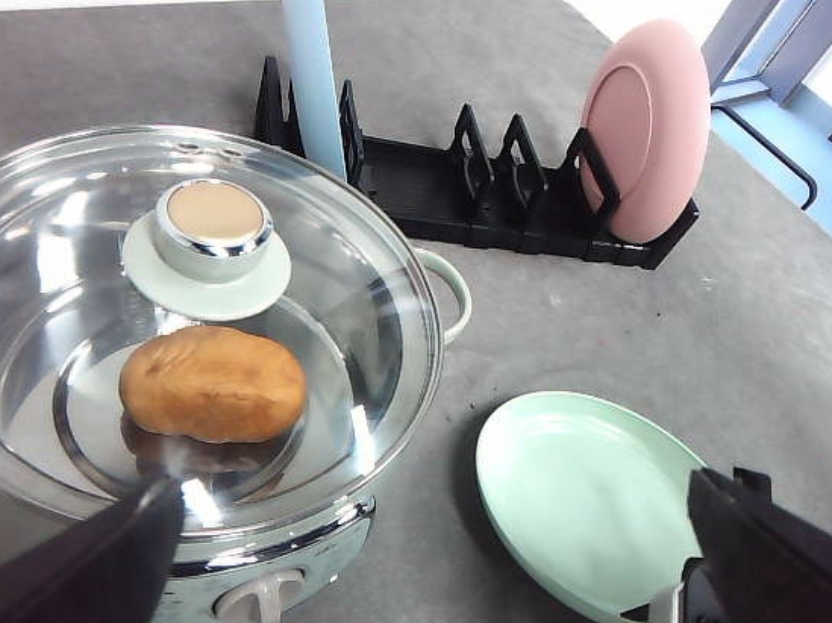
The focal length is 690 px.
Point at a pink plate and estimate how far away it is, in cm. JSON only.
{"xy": [647, 131], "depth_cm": 58.9}
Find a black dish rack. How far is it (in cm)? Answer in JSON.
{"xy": [458, 190], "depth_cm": 67.2}
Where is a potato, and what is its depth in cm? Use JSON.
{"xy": [212, 385], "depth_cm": 35.2}
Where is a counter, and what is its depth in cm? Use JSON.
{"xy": [579, 328], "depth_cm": 62.5}
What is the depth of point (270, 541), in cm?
28.2
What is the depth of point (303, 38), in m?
0.45
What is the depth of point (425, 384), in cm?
35.0
